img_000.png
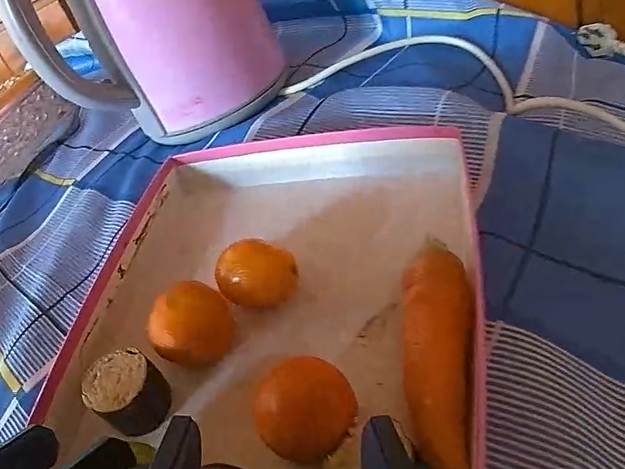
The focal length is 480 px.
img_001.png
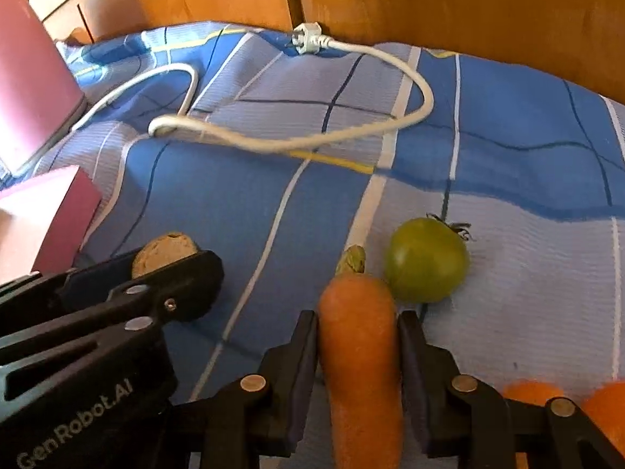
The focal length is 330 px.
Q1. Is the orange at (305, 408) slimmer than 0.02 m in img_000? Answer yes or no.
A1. No

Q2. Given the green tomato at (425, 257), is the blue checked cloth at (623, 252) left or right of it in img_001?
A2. Right

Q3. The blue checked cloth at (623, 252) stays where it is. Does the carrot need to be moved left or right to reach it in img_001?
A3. Right

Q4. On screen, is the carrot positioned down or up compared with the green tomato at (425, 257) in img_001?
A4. Down

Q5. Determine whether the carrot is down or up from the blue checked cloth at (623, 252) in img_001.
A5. Down

